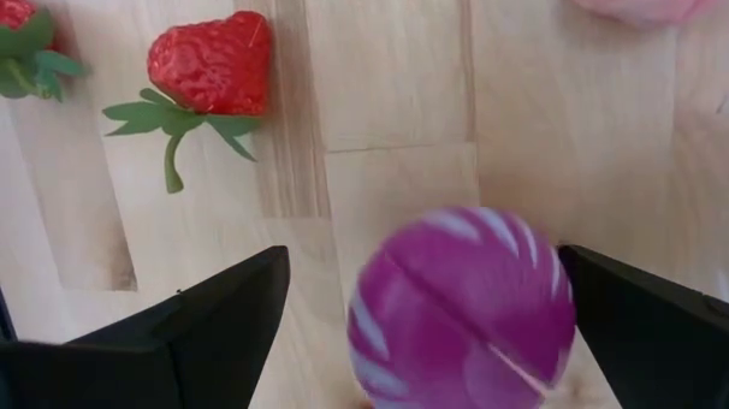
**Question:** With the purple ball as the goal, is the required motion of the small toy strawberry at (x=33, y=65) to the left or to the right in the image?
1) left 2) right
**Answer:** 2) right

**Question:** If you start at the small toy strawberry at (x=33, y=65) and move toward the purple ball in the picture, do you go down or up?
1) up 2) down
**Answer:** 2) down

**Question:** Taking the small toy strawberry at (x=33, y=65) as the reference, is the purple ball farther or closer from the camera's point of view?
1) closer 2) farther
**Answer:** 1) closer

